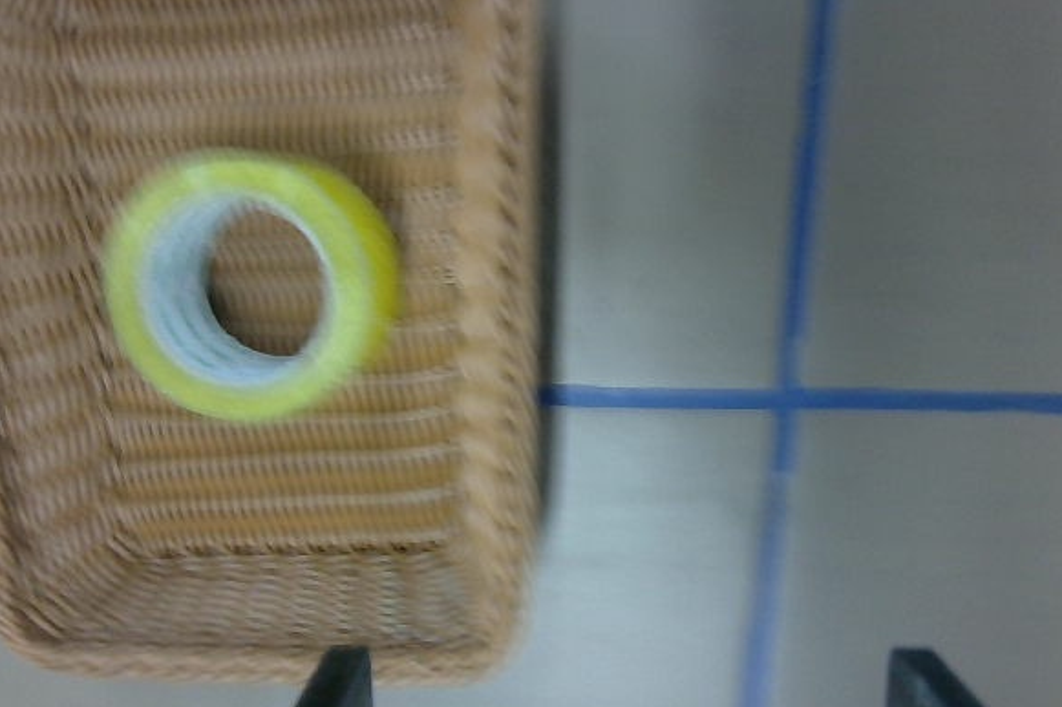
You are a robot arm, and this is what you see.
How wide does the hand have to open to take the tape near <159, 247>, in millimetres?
116 millimeters
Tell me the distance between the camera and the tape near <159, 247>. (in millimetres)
345 millimeters
